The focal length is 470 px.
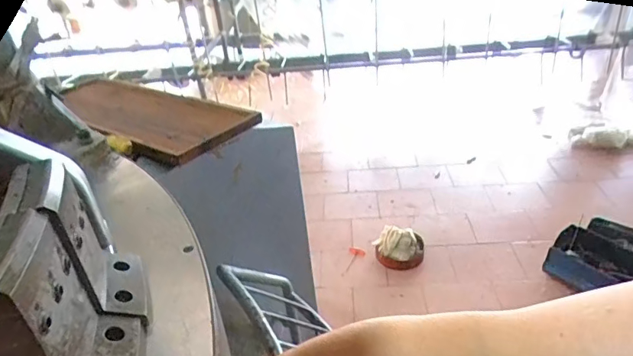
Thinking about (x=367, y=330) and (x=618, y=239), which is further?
(x=618, y=239)

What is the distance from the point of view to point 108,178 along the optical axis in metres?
0.665

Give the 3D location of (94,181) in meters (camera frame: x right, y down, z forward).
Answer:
(-0.304, 0.005, 0.644)

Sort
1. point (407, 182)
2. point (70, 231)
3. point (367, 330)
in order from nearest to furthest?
point (367, 330) → point (70, 231) → point (407, 182)

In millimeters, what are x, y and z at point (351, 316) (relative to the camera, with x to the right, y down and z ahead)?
(140, 558, 1895)

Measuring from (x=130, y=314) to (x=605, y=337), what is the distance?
343 millimetres

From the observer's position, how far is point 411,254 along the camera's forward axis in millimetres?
2237

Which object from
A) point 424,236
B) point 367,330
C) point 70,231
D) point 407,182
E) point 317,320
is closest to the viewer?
point 367,330

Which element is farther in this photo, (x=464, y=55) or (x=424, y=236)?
(x=424, y=236)

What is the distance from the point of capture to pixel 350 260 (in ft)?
7.415

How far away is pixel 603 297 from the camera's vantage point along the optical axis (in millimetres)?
272

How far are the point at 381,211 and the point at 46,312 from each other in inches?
94.14

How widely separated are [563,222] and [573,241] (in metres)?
0.389

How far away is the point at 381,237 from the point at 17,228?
1.980 metres

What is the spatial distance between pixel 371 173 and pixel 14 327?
273.3 centimetres

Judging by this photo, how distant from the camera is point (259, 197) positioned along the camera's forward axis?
34.90 inches

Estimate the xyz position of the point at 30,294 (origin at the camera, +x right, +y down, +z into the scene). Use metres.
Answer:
(-0.171, 0.070, 0.283)

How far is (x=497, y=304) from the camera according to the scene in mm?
2127

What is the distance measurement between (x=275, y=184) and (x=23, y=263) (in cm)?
62.9

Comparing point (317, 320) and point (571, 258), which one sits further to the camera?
point (571, 258)

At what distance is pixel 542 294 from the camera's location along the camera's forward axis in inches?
83.81

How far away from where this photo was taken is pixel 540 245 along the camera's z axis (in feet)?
7.532

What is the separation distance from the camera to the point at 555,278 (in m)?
2.112
